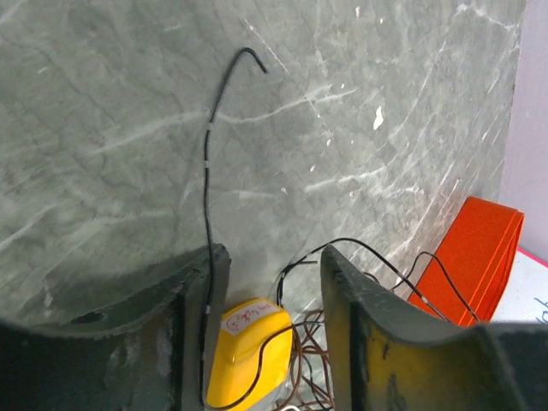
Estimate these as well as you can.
The photo places point (x=320, y=219) at a depth of 20 cm.
Measured from the camera, point (x=338, y=366) is 10 cm away.
Looking at point (x=515, y=103) and point (x=320, y=220), the one further back is point (x=515, y=103).
In this image, the depth of point (x=122, y=124) is roughly 11 cm.
